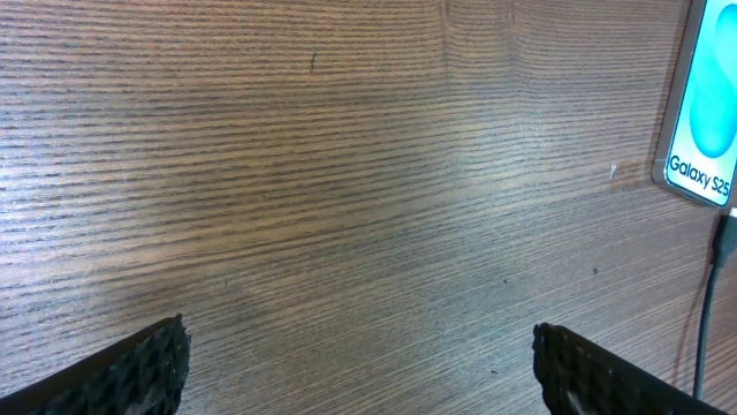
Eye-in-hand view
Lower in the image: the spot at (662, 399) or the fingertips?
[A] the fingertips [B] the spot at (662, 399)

B

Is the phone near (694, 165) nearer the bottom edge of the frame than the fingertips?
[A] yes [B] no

B

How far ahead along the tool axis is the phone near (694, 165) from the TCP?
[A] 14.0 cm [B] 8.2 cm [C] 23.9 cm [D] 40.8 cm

A

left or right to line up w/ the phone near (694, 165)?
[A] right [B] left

A

